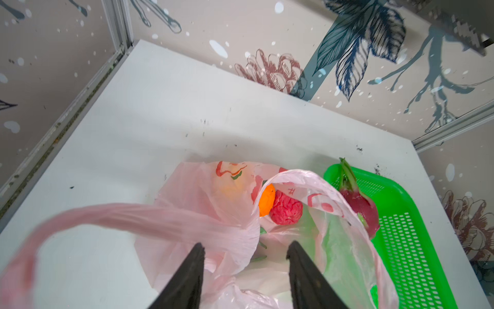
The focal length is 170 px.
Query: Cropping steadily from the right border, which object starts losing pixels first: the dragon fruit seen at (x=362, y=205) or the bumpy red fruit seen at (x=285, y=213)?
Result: the dragon fruit
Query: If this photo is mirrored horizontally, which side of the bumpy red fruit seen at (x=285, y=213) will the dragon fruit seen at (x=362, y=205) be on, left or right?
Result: left
